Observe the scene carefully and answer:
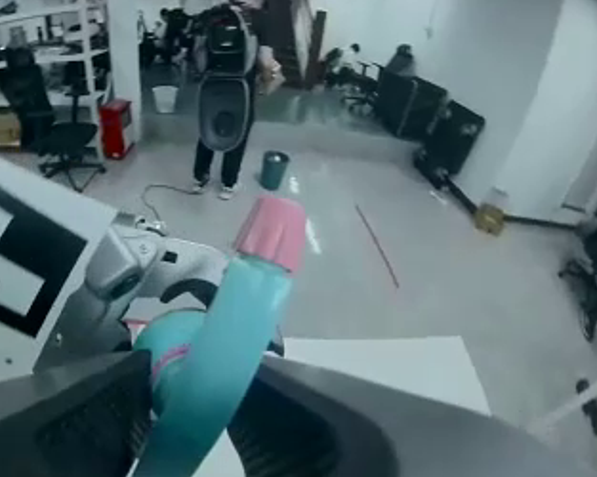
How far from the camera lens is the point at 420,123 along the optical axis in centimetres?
409.6

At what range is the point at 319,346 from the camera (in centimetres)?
68.4

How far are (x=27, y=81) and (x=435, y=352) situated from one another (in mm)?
3052

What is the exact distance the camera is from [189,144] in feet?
9.569

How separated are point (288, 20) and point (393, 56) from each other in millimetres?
2825

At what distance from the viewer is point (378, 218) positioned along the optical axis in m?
2.853

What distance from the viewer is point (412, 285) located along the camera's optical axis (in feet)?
7.555

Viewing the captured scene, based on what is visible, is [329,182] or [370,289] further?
[329,182]

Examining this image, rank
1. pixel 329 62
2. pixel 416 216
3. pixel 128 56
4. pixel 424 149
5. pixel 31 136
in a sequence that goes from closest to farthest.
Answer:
1. pixel 31 136
2. pixel 128 56
3. pixel 416 216
4. pixel 424 149
5. pixel 329 62

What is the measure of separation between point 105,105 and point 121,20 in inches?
37.26

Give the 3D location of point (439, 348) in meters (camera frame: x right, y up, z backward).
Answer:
(0.390, -0.289, -0.786)

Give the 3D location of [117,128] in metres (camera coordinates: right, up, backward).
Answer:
(-1.641, 1.052, -2.205)

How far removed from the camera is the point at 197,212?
213.4cm

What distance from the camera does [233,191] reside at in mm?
2452

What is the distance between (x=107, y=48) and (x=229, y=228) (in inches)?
88.93

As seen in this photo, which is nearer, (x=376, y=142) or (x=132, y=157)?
(x=132, y=157)

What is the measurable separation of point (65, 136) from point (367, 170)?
3.290 m

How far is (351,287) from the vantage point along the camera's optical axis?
6.852ft

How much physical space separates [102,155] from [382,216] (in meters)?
2.759

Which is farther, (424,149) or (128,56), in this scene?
(424,149)

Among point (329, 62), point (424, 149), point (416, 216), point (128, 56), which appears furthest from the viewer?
point (329, 62)

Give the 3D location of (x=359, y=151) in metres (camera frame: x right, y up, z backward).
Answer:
(0.858, 1.146, -3.977)

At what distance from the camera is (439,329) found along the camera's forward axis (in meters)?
2.057
